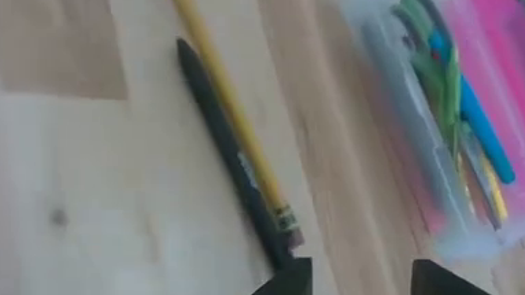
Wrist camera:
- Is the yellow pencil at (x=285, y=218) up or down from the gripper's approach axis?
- down
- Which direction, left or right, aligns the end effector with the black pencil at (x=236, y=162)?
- left
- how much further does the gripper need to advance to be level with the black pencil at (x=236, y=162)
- ~10.7 cm
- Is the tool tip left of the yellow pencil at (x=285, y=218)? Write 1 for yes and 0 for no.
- 0
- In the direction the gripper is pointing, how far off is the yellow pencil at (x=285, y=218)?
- ~10.7 cm
